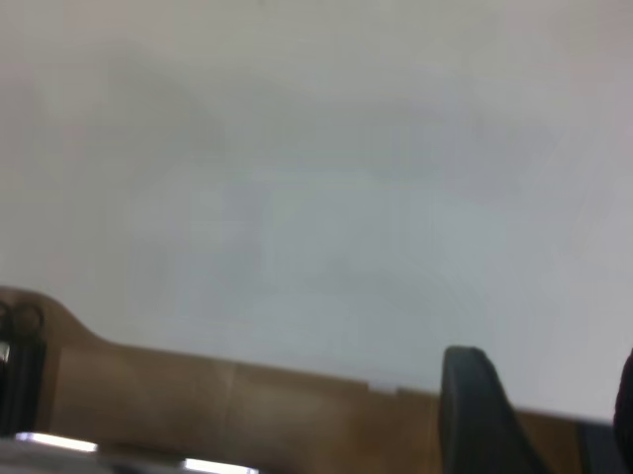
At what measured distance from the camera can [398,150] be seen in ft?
1.40

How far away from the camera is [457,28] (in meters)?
0.45

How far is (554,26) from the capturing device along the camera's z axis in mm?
446

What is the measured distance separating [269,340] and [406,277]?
102 millimetres

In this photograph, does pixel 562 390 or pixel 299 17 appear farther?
pixel 299 17

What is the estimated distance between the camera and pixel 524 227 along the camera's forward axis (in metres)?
0.42

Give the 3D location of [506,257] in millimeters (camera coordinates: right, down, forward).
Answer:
(133, 10, 411)

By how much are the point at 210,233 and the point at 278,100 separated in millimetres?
109

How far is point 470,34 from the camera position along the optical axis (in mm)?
445

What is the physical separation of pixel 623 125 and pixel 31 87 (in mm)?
423

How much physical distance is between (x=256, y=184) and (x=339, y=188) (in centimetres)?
5.8

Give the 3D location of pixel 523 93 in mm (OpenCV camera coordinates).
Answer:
(153, -107, 436)

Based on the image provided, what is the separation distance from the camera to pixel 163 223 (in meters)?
0.41

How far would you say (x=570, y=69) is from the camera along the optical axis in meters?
0.44

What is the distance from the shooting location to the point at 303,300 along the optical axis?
40.4 cm

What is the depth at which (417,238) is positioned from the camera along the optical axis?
414 mm

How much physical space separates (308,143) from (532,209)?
0.16 m

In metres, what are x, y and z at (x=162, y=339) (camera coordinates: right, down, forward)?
(-0.098, 0.064, 0.398)

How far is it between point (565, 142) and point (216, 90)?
0.824 feet
